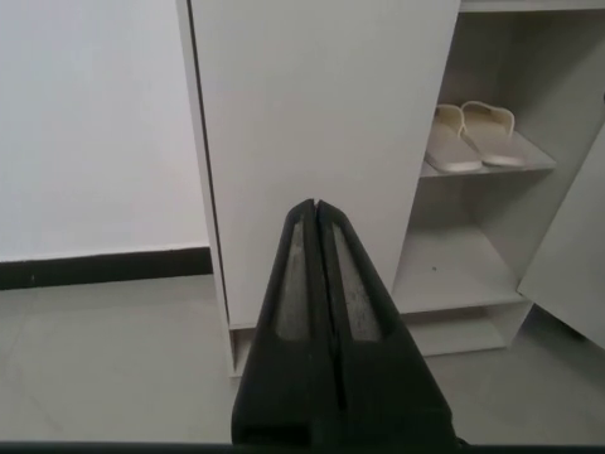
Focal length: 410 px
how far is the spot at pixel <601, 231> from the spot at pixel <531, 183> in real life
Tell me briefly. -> About 0.122 m.
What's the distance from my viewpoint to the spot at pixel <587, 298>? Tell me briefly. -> 0.504 m.
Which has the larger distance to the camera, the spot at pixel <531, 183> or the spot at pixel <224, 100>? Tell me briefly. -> The spot at pixel <531, 183>, I'd say.
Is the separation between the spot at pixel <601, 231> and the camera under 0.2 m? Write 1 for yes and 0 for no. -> 0
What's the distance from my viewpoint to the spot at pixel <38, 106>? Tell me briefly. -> 0.538 m.
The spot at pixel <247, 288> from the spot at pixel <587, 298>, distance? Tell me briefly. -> 0.408 m or so.
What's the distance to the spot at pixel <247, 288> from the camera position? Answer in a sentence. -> Its depth is about 0.474 m.
